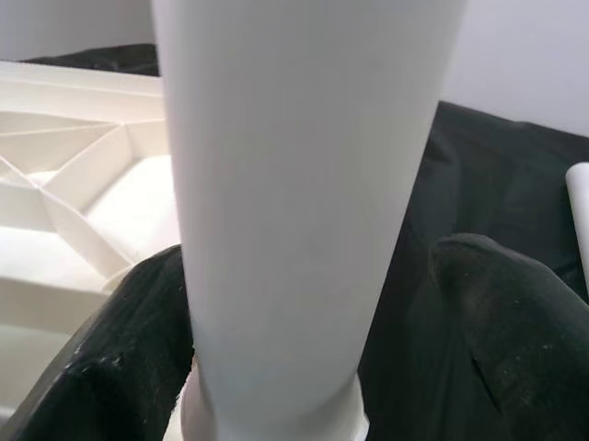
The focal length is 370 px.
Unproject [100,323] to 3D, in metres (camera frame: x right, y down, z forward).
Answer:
(-0.032, 0.018, 0.062)

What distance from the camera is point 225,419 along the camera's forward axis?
7.5 centimetres

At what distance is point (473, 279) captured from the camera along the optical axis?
3.10 inches

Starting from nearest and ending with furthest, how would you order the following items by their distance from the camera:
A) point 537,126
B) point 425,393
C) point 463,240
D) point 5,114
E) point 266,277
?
point 266,277
point 463,240
point 425,393
point 5,114
point 537,126

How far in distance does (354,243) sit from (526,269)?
0.040 metres

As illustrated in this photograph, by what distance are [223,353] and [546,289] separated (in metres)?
0.059

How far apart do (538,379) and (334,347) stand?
1.34 inches

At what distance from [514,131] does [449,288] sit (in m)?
0.343

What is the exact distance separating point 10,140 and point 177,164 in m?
0.277

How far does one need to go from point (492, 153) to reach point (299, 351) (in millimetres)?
317

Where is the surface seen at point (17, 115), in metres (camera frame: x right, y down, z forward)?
(-0.202, -0.073, 0.271)

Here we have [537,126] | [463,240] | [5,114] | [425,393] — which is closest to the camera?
[463,240]

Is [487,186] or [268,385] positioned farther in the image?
[487,186]

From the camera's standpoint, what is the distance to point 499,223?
24.6cm

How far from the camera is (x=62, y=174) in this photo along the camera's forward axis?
0.234 metres

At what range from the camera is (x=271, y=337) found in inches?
2.38

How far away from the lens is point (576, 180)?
288 mm

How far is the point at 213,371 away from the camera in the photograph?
2.76 inches

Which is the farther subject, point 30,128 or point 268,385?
point 30,128

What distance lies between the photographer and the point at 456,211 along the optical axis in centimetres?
24.6

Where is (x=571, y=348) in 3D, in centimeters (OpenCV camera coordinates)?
(4.4, 2.1, 5.9)

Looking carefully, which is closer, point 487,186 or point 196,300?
point 196,300

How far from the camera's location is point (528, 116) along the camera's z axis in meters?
0.405
